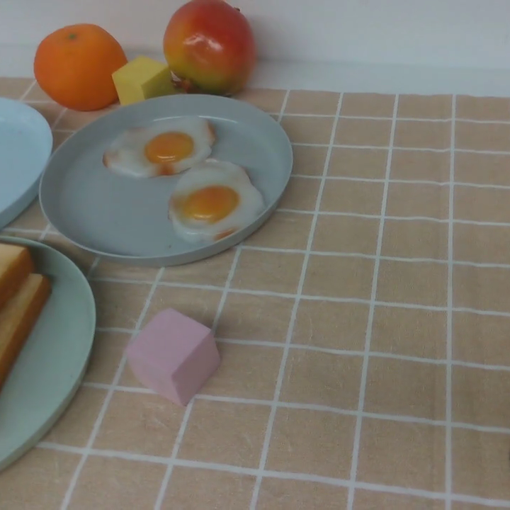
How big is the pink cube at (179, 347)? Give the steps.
Physical size ≈ 4.7 cm
Endpoints: (147, 386), (199, 323)
Apparent size = √((199 − 147)² + (386 − 323)²) = 82 px
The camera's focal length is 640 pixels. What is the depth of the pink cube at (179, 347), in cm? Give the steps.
Depth = focal length × physical size ÷ apparent size = 640 × 4.7 ÷ 82 = 36.7 cm
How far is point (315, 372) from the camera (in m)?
0.373
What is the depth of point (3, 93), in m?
0.591
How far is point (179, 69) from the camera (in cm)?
53.5
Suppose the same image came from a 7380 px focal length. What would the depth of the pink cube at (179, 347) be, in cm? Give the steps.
Depth = focal length × physical size ÷ apparent size = 7380 × 4.7 ÷ 82 = 423.0 cm
